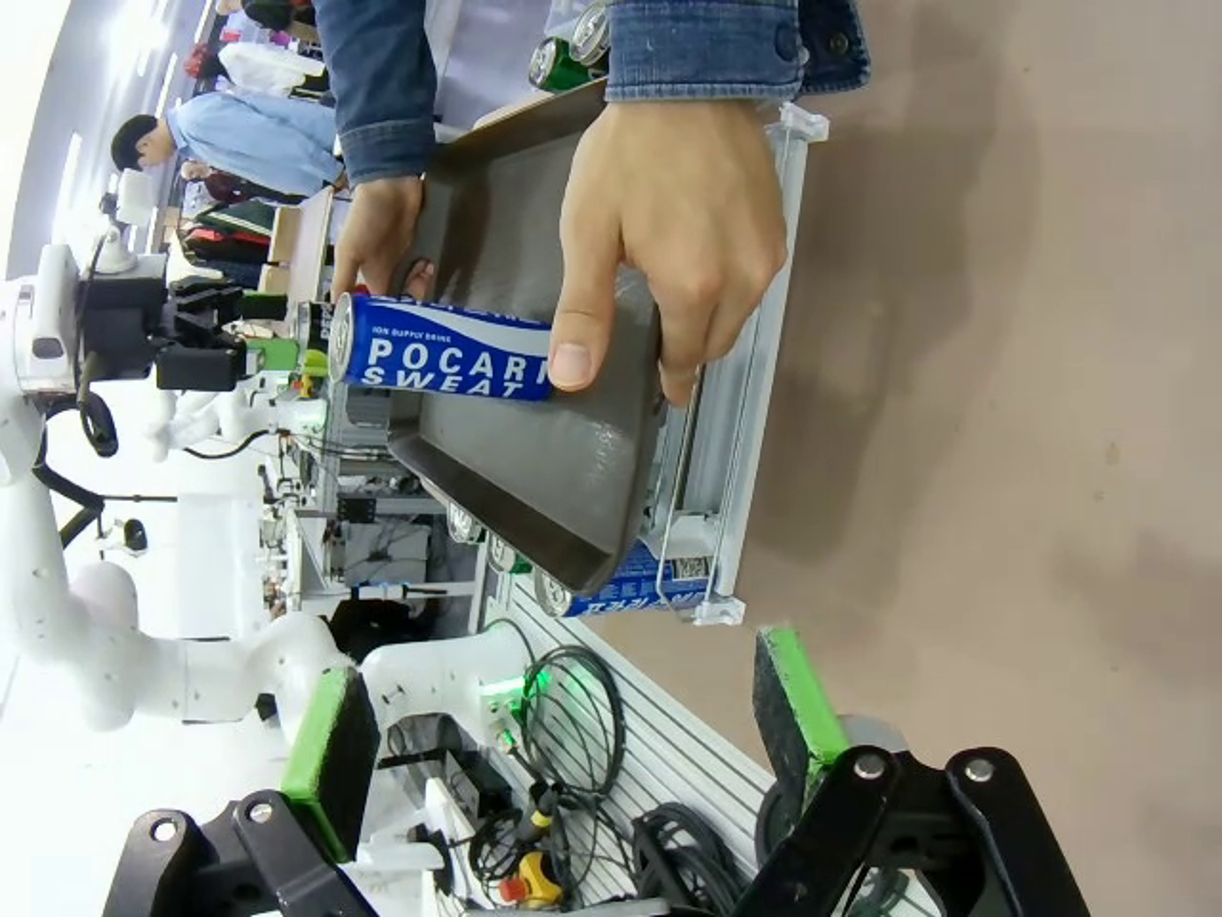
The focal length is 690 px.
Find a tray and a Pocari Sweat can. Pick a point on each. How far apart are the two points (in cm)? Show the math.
Tray: pixel (554, 472), depth ≈ 45.3 cm
Pocari Sweat can: pixel (392, 342), depth ≈ 35.5 cm
Offset across the image ≈ 10.6 cm
Depth offset = 45.3 - 35.5 = 9.8 cm
Straight-line distance = √(offset across the image² + depth offset²) = √(10.6² + 9.8²) = 14.4 cm
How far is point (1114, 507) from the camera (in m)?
0.29
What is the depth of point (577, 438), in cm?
42.8
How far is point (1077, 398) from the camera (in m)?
0.31
